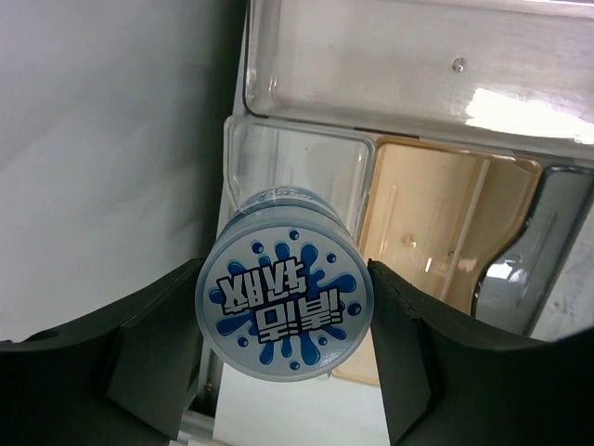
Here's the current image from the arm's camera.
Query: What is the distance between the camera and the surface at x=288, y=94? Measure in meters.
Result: 0.239 m
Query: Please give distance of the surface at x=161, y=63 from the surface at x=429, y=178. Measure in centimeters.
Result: 20.1 cm
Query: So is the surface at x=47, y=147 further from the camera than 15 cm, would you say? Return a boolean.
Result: true
